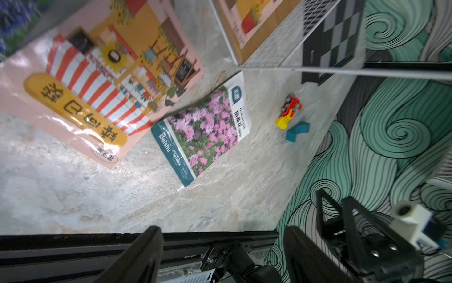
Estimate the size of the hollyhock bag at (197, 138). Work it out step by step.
True size ~ 16.6 cm
Endpoints: (167, 157), (246, 109)
Size in pixels = sqrt((246 - 167)**2 + (157 - 109)**2) = 92 px
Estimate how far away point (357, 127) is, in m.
0.615
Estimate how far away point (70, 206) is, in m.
0.183
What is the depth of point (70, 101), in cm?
15.4
